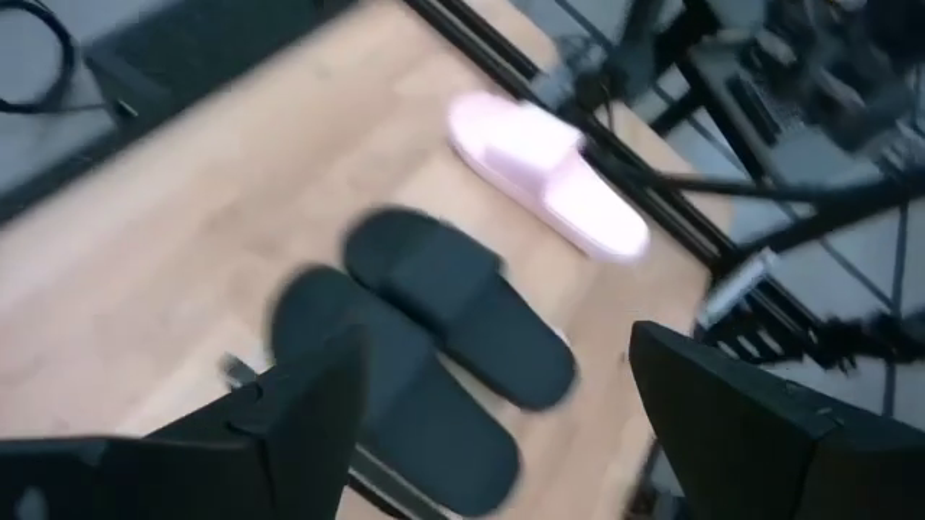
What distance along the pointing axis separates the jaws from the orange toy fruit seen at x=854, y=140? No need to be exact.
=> I can't answer that: there isn't an orange toy fruit in the photo.
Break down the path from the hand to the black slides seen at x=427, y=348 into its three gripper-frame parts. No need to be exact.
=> Roughly 4 cm to the left, 13 cm down and 22 cm forward.
